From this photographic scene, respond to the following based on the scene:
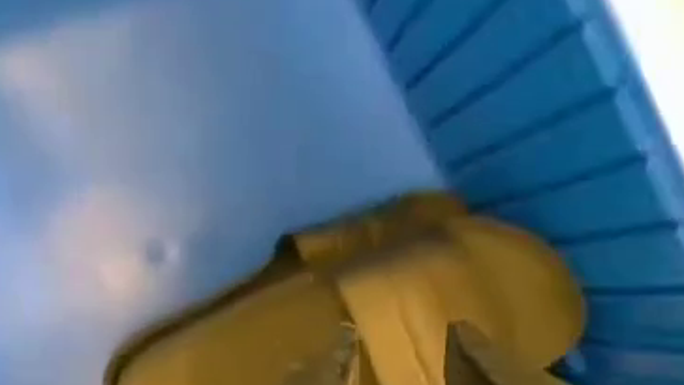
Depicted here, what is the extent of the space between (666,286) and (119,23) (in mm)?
357

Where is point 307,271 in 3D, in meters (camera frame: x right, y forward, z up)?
(-0.019, 0.331, -0.043)

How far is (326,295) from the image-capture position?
1.044 ft

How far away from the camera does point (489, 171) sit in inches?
14.99

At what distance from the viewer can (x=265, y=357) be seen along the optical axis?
1.033ft

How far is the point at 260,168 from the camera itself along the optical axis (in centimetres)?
41.3

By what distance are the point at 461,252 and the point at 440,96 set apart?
122 mm

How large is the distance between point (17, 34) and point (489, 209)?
1.044 feet

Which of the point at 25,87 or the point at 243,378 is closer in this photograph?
the point at 243,378

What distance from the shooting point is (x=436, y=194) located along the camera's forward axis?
41.7cm

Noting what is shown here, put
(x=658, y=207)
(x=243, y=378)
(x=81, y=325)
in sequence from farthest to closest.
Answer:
1. (x=81, y=325)
2. (x=243, y=378)
3. (x=658, y=207)

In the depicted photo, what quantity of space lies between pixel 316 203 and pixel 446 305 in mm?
138

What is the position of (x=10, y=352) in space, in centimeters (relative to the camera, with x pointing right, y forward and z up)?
(-19.8, 35.8, -9.5)

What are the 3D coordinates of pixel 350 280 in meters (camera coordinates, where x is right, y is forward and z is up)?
(0.004, 0.310, -0.045)

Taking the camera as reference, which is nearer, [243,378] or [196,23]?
[243,378]

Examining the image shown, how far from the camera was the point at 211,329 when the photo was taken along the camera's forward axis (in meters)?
0.324

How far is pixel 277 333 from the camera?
12.53 inches

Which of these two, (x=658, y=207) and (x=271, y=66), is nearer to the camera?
(x=658, y=207)

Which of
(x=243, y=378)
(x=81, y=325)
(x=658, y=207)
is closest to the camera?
(x=658, y=207)

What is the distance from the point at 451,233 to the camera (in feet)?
1.078

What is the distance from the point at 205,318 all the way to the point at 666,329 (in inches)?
9.33

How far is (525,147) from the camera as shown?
33.8 centimetres

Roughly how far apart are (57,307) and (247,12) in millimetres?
229
